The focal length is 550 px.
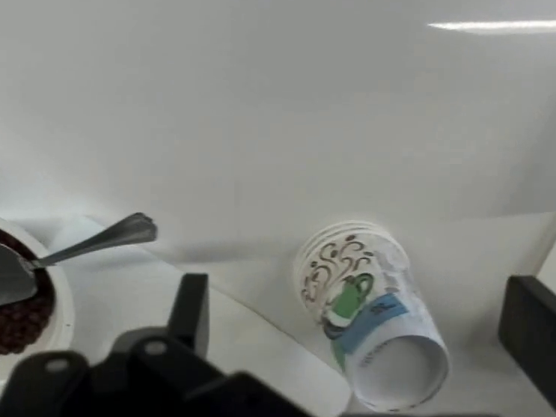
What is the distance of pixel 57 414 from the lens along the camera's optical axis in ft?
0.295

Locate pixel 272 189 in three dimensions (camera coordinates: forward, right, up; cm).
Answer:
(41.2, -0.4, 1.4)

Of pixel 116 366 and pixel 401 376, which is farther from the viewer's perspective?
pixel 401 376

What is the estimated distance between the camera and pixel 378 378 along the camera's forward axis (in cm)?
33.0

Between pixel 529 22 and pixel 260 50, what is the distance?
186 millimetres

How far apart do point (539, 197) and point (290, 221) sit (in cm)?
19.7

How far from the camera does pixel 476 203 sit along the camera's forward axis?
43.7 cm

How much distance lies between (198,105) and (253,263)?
0.130 meters

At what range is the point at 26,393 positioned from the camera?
96 millimetres

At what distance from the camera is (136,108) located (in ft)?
1.236

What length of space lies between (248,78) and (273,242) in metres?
0.126

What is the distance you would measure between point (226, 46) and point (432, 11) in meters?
0.141

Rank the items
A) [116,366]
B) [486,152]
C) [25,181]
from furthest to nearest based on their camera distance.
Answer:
1. [486,152]
2. [25,181]
3. [116,366]

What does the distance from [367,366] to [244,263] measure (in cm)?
14.1

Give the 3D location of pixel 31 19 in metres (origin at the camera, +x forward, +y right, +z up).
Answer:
(0.348, -0.158, 0.120)

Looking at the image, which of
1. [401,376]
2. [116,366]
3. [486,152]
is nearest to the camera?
[116,366]

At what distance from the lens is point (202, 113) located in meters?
0.384

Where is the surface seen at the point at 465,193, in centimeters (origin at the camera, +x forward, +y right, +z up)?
(43.3, 14.4, 1.1)

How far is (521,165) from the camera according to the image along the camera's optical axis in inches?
16.94

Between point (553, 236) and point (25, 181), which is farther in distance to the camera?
point (553, 236)

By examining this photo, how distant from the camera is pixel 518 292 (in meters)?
0.154

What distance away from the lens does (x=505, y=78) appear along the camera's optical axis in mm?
404

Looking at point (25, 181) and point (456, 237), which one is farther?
point (456, 237)
